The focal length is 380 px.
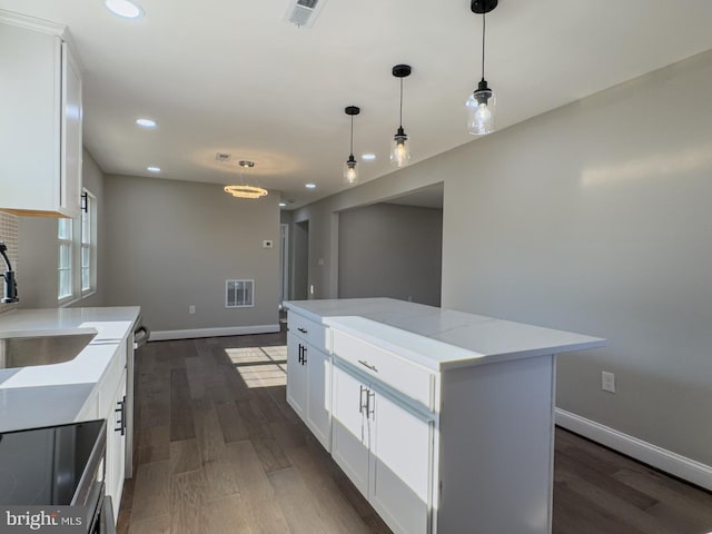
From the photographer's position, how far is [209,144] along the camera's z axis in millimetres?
3893

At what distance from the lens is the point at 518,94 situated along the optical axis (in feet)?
8.74

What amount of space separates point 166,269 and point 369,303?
410 centimetres

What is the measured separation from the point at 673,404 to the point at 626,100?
1.92 meters

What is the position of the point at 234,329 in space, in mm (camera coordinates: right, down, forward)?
(-1962, 1012, 6109)

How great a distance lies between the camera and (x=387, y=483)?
5.49ft

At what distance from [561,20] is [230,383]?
381cm

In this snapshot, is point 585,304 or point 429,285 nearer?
point 585,304

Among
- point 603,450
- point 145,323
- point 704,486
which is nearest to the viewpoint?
point 704,486

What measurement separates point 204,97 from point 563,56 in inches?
93.4

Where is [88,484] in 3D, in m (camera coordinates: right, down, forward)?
(-0.46, 0.37, 0.65)

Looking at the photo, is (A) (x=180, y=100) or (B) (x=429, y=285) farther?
(B) (x=429, y=285)

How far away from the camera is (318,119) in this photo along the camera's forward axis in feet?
10.4

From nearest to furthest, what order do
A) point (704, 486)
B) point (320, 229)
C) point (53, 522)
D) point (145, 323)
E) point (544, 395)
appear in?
point (53, 522), point (544, 395), point (704, 486), point (145, 323), point (320, 229)

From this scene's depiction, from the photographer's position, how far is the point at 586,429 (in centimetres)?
272

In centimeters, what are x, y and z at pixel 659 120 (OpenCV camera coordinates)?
(186, -90, 233)

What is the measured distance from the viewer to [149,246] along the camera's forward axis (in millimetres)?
5605

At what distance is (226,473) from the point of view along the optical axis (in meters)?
2.23

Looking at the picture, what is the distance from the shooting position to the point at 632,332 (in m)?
2.45

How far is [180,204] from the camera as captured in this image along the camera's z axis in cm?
579

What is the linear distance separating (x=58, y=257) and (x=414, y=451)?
3.33 m

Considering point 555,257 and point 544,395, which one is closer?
point 544,395

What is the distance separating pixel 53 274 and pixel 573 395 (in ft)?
13.6
